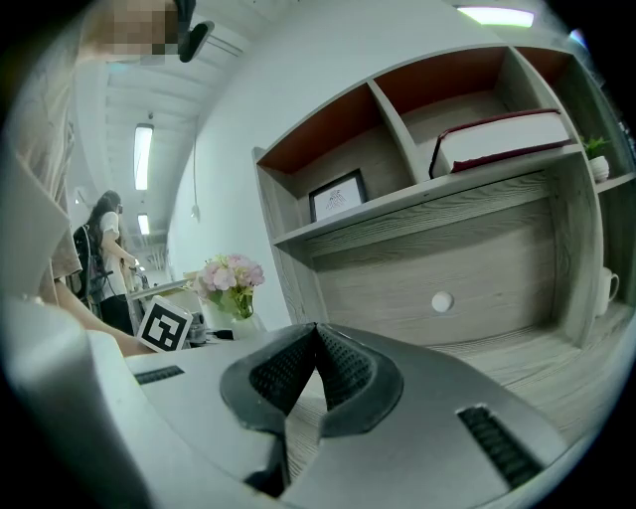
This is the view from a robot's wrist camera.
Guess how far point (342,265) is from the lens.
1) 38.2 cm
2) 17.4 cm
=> 1
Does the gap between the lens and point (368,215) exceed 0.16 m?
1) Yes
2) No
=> 1
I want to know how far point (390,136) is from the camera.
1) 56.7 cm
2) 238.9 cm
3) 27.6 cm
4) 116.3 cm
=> 3
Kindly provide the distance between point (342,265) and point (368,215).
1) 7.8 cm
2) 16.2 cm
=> 2
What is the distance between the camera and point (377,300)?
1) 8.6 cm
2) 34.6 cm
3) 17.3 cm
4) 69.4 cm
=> 2
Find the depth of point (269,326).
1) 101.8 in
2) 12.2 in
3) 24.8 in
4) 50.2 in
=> 3
